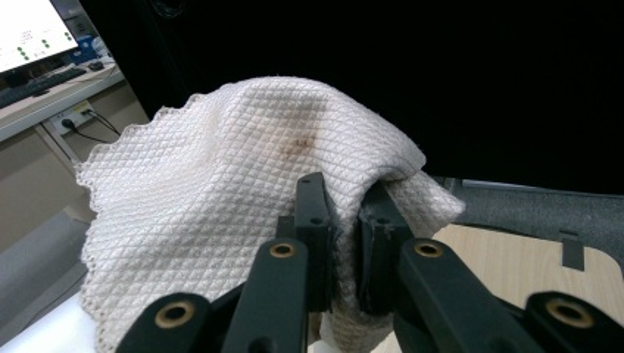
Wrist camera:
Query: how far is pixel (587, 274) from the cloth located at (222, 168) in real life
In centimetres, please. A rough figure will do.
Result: 46cm.
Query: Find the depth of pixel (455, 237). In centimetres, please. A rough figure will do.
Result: 45cm.
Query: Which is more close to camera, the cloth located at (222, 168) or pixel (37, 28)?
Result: The cloth located at (222, 168).
